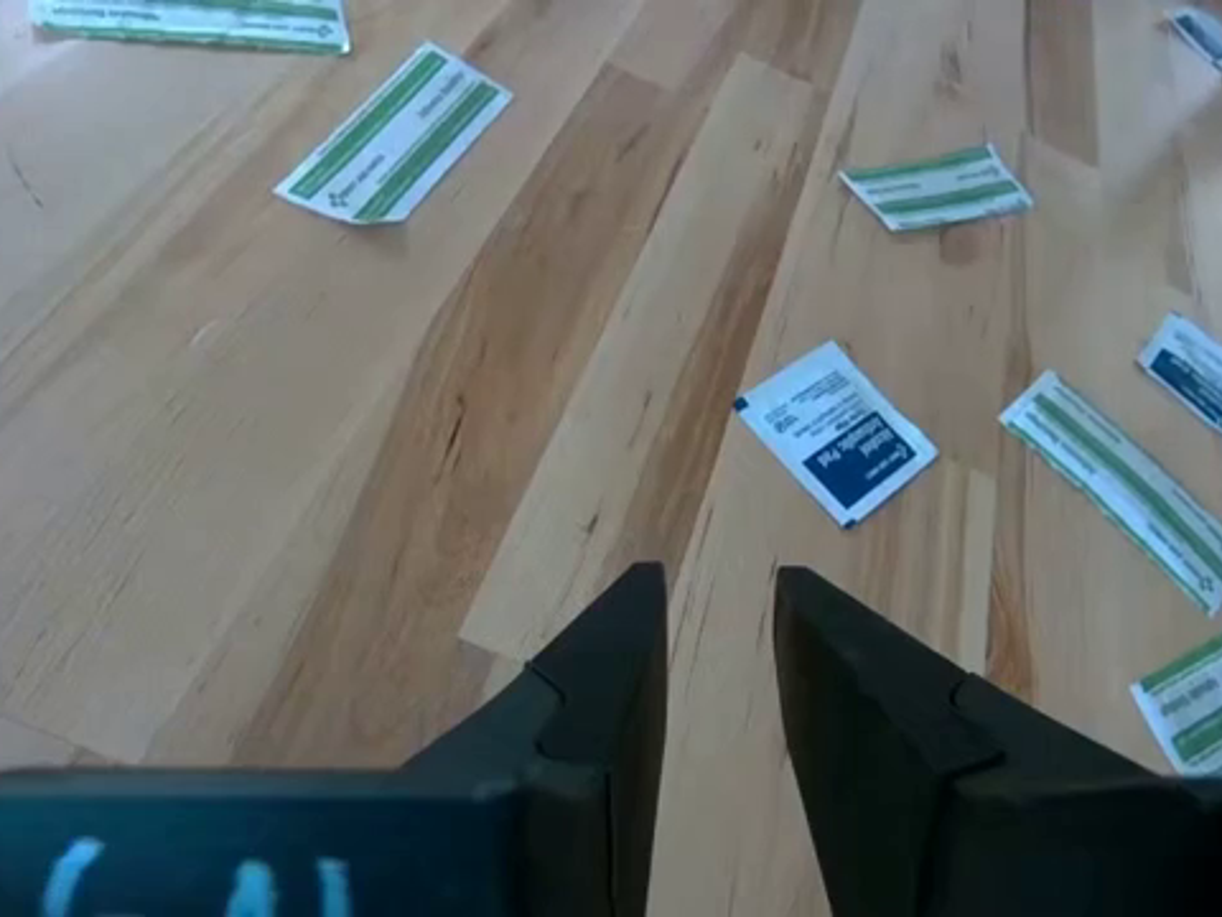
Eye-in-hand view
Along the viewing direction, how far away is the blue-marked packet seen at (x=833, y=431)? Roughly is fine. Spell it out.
Twenty-five centimetres.

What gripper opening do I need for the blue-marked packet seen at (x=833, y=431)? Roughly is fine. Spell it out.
Five centimetres.

